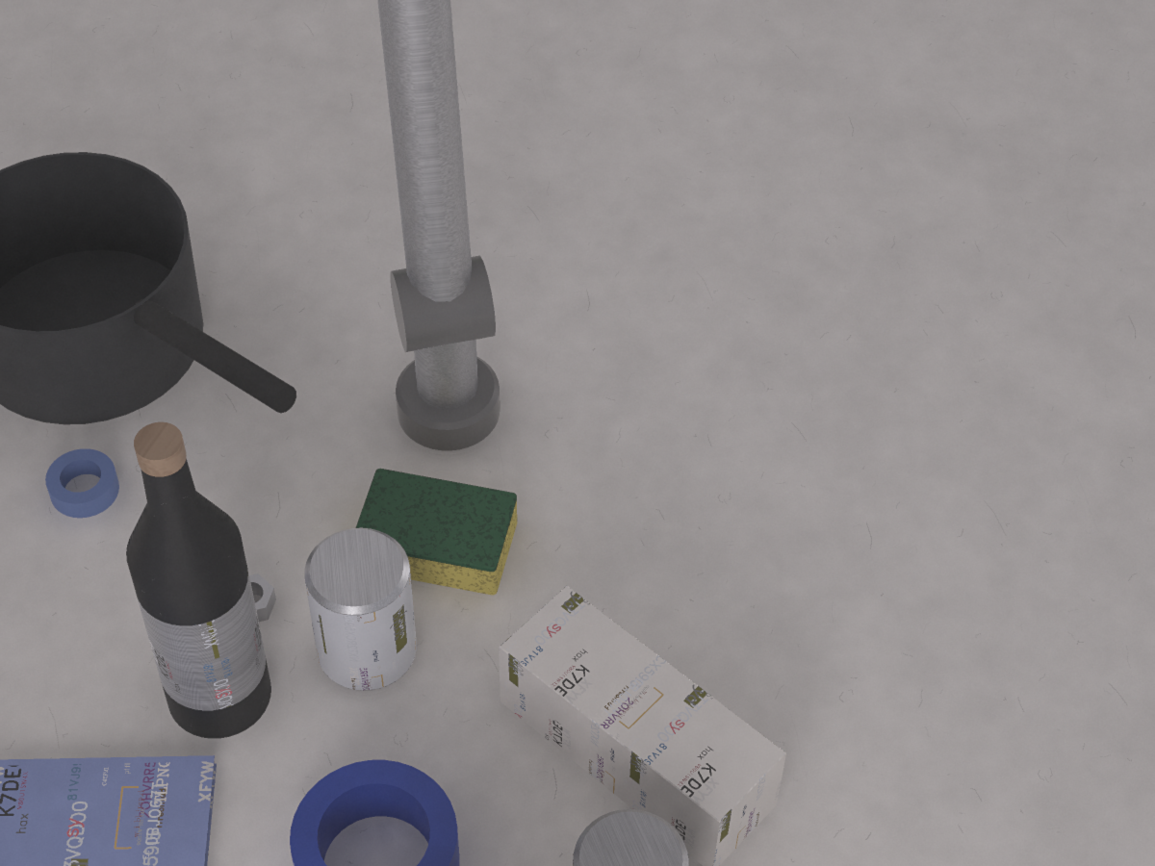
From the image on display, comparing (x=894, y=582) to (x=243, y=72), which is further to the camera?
(x=243, y=72)

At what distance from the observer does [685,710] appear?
138.3 cm

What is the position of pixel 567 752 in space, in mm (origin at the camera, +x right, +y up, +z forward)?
(-7, -230, 1442)

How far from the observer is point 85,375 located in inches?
62.29

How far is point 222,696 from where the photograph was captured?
1409mm

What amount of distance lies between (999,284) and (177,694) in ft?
2.59

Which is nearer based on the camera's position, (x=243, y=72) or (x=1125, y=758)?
(x=1125, y=758)

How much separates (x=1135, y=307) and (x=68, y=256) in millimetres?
921

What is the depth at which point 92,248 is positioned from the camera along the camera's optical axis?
1.74 meters

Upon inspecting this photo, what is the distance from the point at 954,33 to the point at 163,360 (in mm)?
837

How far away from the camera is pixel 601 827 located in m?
1.29

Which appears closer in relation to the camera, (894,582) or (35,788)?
(35,788)

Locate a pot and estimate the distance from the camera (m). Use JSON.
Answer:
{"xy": [93, 271], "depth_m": 1.727}

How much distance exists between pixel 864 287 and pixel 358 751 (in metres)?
0.61

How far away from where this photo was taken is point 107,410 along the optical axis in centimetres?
162.2

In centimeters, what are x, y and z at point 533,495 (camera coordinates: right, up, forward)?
(-3.5, -4.9, 159.1)

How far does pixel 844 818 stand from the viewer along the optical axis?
1419 millimetres

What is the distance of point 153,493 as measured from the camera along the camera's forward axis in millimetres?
1259
